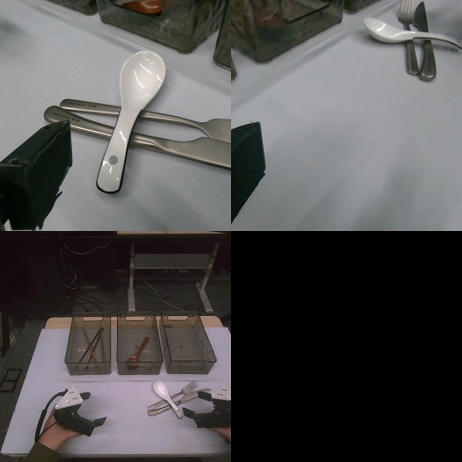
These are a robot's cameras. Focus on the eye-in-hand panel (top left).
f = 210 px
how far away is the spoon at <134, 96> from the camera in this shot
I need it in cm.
17.8 cm
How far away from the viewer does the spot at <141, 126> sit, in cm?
17.2 cm
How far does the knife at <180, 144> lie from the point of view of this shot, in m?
0.151 m
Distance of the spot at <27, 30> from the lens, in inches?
12.8 in
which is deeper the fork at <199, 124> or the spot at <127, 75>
The spot at <127, 75>
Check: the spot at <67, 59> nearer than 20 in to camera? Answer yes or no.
Yes
